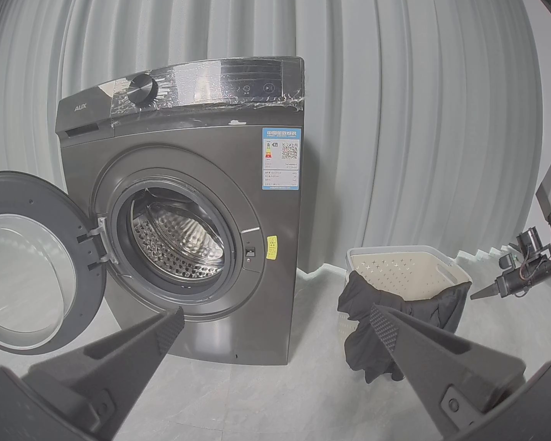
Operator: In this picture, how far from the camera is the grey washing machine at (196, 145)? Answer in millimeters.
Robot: The depth of the grey washing machine at (196, 145) is 338 millimeters.
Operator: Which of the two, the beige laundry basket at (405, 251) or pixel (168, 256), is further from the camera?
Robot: Between the beige laundry basket at (405, 251) and pixel (168, 256), the object deeper in the scene is the beige laundry basket at (405, 251).
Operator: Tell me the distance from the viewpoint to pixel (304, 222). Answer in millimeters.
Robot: Along the camera's viewing axis, pixel (304, 222) is 998 millimeters out.
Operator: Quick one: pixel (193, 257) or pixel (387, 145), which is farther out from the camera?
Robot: In this photo, of pixel (387, 145) and pixel (193, 257), the more distant one is pixel (387, 145).
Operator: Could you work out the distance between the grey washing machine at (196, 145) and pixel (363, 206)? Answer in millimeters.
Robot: Straight-line distance, the grey washing machine at (196, 145) to pixel (363, 206): 853 millimeters.
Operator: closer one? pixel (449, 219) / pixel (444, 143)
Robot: In the depth comparison of pixel (449, 219) and pixel (444, 143), the closer one is pixel (444, 143).
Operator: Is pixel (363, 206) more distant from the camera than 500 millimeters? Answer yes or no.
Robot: yes
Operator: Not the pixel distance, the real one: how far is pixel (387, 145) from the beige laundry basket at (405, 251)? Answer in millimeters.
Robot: The direct distance between pixel (387, 145) and the beige laundry basket at (405, 251) works out to 538 millimeters.
